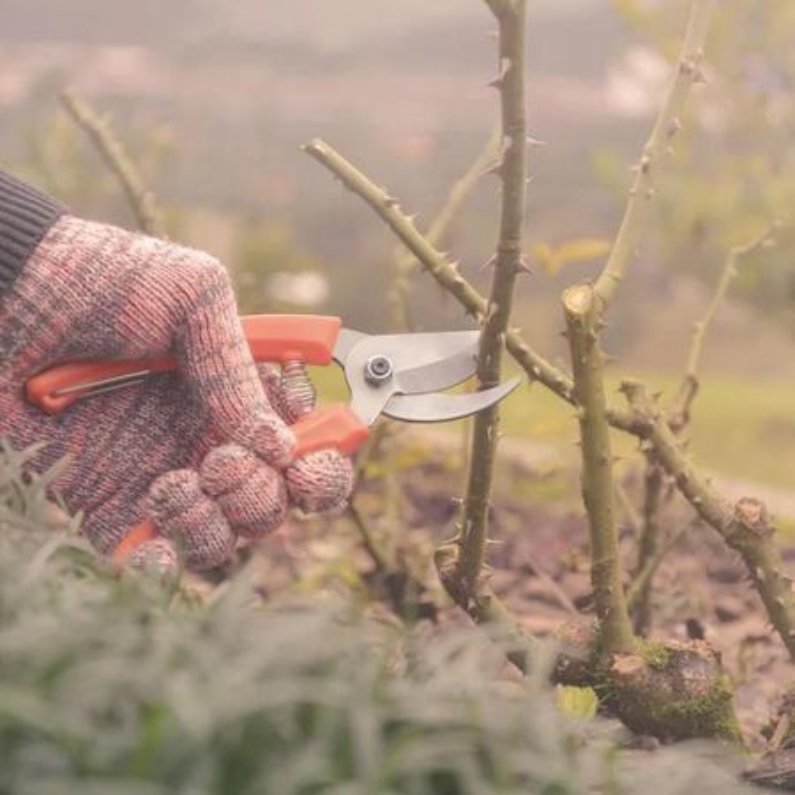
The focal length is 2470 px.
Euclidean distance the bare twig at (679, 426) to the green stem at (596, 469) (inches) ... 8.8
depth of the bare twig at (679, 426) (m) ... 1.218
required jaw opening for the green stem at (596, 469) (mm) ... 12
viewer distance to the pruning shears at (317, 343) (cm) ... 97.3
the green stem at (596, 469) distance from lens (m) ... 1.004
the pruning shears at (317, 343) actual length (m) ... 0.194
